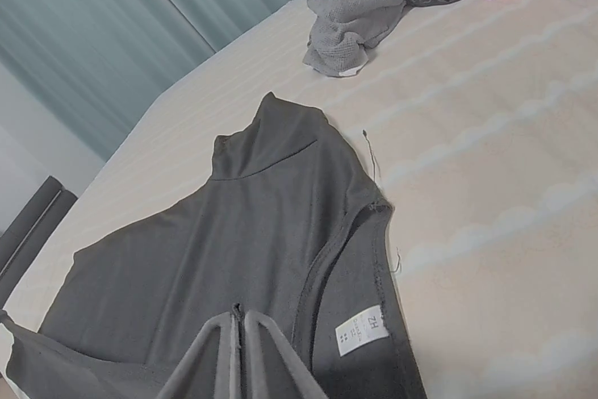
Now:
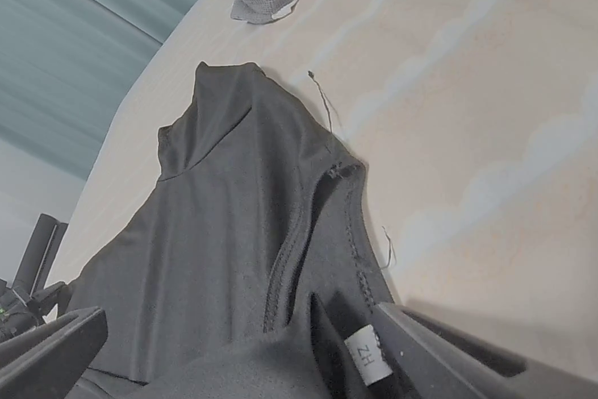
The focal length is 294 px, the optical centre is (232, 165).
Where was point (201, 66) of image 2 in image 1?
[270, 95]
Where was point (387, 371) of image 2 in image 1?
[385, 333]
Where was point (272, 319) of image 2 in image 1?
[306, 296]
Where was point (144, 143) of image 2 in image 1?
[191, 143]
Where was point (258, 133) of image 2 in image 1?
[319, 165]
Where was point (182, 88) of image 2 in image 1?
[239, 105]
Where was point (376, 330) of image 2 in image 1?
[382, 308]
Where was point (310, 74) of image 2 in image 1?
[364, 133]
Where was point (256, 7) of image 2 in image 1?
[329, 62]
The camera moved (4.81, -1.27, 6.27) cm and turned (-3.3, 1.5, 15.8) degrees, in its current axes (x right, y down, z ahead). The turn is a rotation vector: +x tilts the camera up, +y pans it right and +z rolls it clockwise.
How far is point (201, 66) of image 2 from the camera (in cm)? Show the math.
In image 1: (270, 95)
Lens distortion: small
Without the rotation = (270, 95) rotated by (3.3, -1.5, -15.8) degrees = (240, 70)
Disparity in x = 240 − 201 = 39 px
Pixels from centre = 240 − 232 = 8 px
Depth = (focal length × move right − pixels from centre × move ahead) ÷ disparity = (294 × 4.81 − 8 × 6.27) ÷ 39 = (1414.14 − 50.16) ÷ 39 = 1363.98 ÷ 39 = 35.0 cm
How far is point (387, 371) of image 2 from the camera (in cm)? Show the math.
In image 1: (385, 333)
Lens distortion: too large to triangulate
Depth by eye ≈ 8.3 cm
